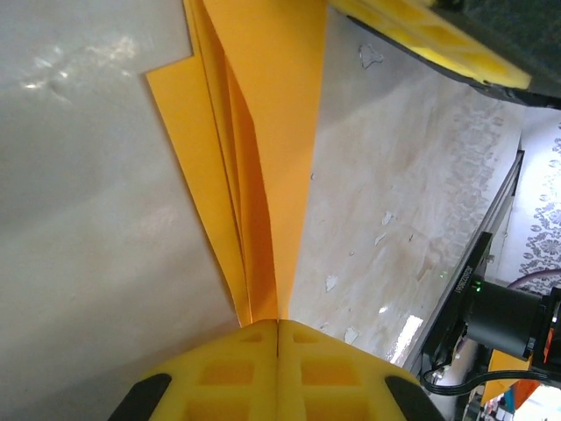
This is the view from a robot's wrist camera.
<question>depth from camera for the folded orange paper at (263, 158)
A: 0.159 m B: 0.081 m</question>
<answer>B: 0.081 m</answer>
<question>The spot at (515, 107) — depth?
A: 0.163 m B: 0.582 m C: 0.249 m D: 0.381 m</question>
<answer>D: 0.381 m</answer>
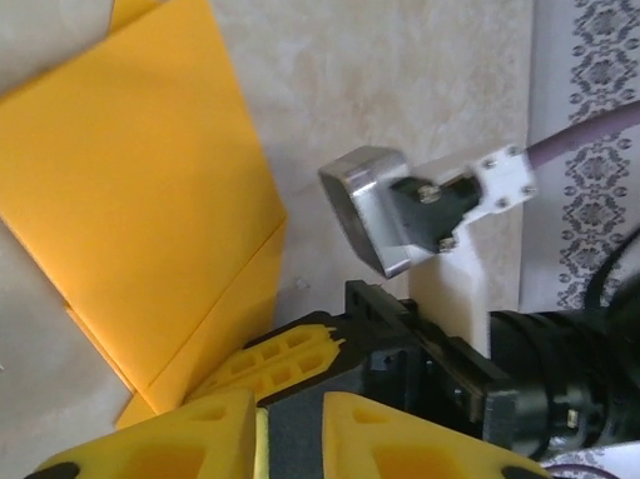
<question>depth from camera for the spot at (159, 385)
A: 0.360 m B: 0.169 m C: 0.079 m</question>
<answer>B: 0.169 m</answer>
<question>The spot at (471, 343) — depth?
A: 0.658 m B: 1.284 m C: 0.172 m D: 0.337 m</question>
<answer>C: 0.172 m</answer>
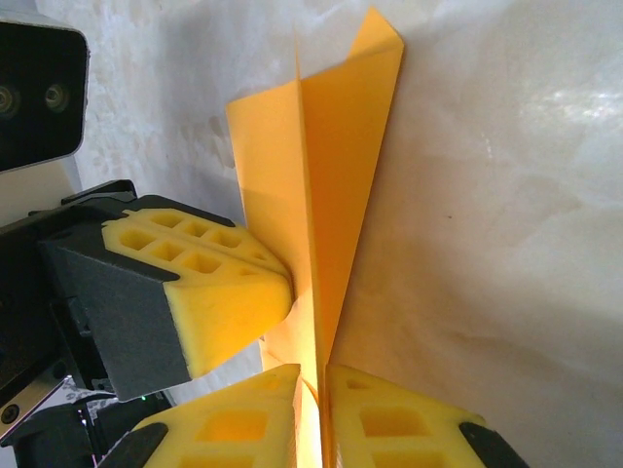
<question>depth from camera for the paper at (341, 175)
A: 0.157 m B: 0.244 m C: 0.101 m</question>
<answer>C: 0.101 m</answer>
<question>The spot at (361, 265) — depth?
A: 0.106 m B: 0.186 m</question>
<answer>A: 0.106 m</answer>
